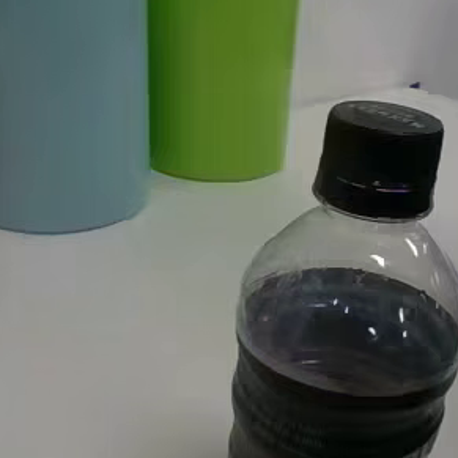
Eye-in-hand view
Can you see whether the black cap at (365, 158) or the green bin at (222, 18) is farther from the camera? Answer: the green bin
